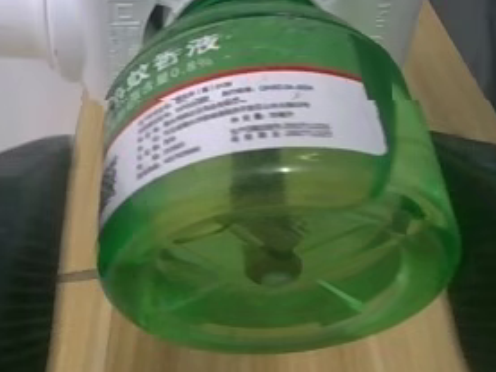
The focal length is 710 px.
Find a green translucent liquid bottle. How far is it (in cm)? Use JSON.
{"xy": [280, 220], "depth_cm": 7.4}
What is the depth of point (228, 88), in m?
0.07
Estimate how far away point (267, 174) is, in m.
0.07
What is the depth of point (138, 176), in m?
0.08
